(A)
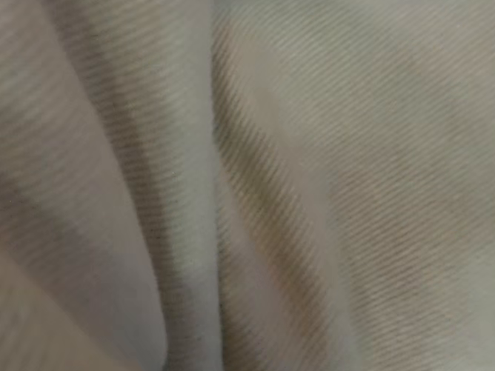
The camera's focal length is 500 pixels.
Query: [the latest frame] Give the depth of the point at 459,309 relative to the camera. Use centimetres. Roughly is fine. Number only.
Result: 13
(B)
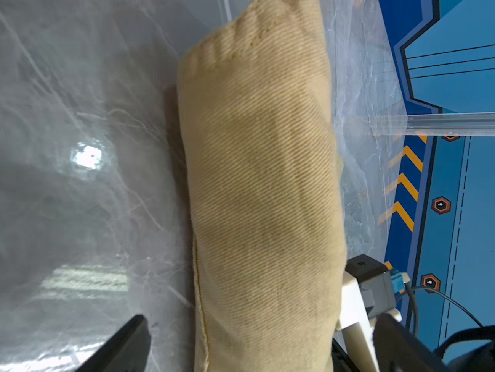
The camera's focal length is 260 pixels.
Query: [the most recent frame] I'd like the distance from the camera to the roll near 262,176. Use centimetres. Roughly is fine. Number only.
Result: 11
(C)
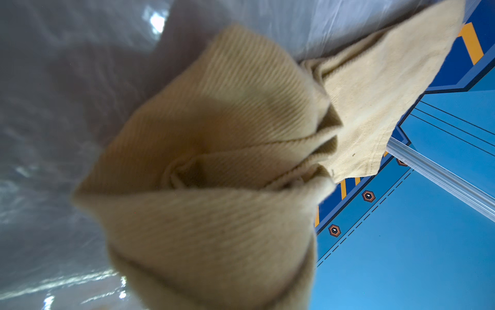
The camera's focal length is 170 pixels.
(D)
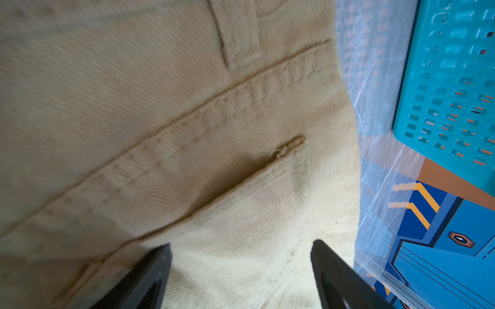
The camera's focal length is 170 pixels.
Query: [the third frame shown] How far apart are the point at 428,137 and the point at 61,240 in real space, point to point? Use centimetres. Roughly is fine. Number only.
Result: 89
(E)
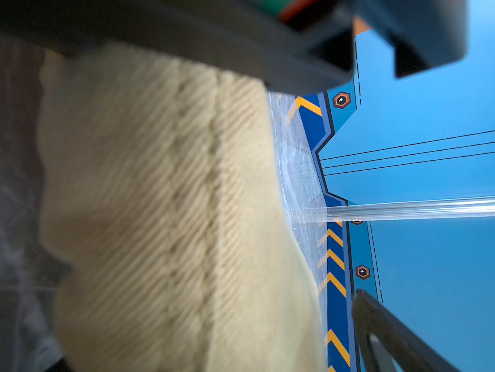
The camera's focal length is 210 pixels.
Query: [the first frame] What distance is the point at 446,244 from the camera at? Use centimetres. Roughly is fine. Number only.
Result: 12
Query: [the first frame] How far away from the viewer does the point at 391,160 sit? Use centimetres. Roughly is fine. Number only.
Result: 11
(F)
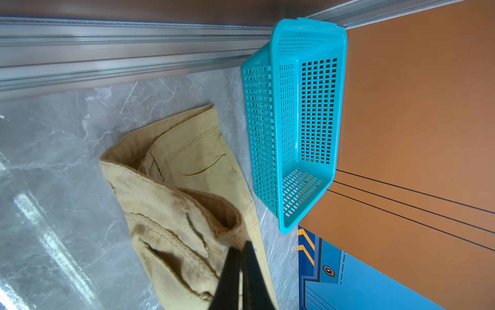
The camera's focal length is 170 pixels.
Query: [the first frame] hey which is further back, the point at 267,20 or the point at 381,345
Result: point at 381,345
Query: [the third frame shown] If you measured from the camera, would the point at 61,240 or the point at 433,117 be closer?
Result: point at 61,240
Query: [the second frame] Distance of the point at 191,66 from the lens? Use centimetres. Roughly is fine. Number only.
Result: 12
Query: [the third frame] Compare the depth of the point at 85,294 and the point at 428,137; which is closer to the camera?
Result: point at 85,294
